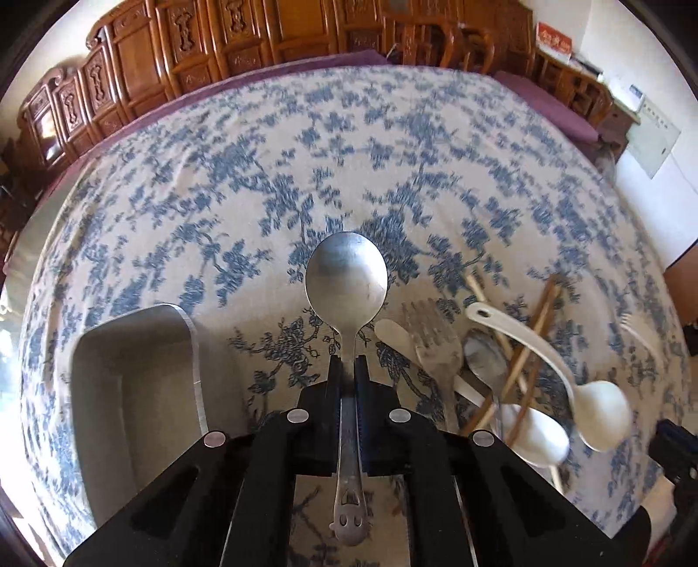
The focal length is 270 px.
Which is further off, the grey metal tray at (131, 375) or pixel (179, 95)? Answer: Pixel (179, 95).
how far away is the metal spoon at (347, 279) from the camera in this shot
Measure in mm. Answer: 140 millimetres.
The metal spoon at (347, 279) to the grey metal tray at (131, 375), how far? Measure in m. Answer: 0.183 metres.
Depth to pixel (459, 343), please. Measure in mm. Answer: 152 millimetres.
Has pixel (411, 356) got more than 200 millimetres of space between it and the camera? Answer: No.
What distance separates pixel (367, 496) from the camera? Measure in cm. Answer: 12.5 centimetres.
